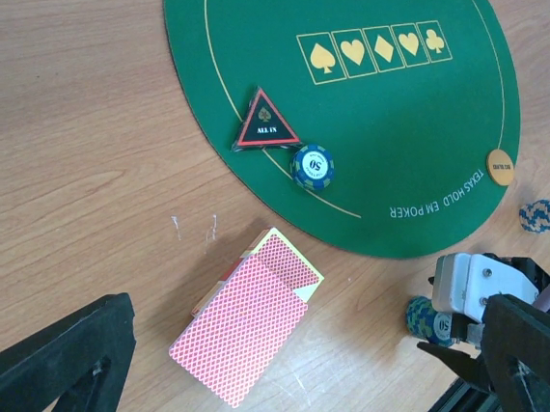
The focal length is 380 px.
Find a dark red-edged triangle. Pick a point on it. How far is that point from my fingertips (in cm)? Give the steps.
Where the fingertips would meet: pixel (307, 318), depth ≈ 9.5 cm
Dark red-edged triangle: pixel (264, 127), depth ≈ 33.9 cm
Ahead = object depth - fingertip depth = 33.9 - 9.5 = 24.4 cm
Right of the fingertips ≈ -3.7 cm
Down from the fingertips ≈ -8.3 cm
Total distance = sqrt(ahead^2 + right^2 + down^2) = sqrt(24.4^2 + (-3.7)^2 + (-8.3)^2) = 26.0 cm
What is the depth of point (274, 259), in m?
0.311
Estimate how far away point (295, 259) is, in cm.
31.8
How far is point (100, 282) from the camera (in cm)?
26.9
